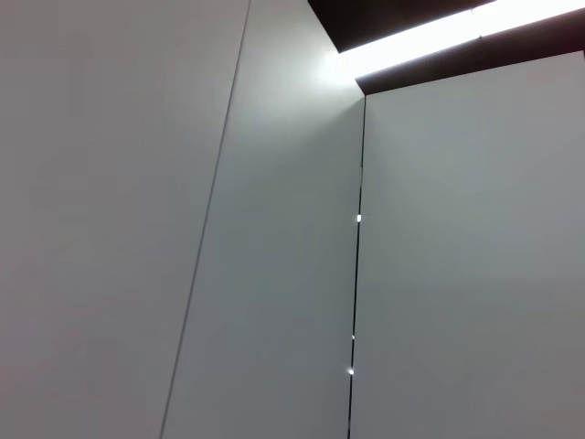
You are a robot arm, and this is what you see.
[request] Let me know the depth of the spot at pixel [385, 403]. Use inches. Tell me briefly.
[reply] Its depth is about 34.5 inches.
[request] how much farther is the spot at pixel [399, 45] compared to the spot at pixel [397, 140]
Use inches. Tell me briefly.
[reply] Something like 78.5 inches.
[request] Checking: how far is the spot at pixel [346, 141] from my camera right now (inches)? Tell me briefly.
[reply] Looks like 42.1 inches.
[request] camera to the spot at pixel [295, 72] distance pls
Use inches. Tell me briefly.
[reply] It's roughly 34.7 inches from the lens.
[request] What depth would a depth sensor at the camera report for the spot at pixel [178, 48] (inches)? Tell me briefly.
[reply] It's about 24.2 inches away.
[request] From where this photo was taken, how far away is the spot at pixel [289, 42] (inches)? Tell me briefly.
[reply] It's roughly 34.3 inches from the lens.
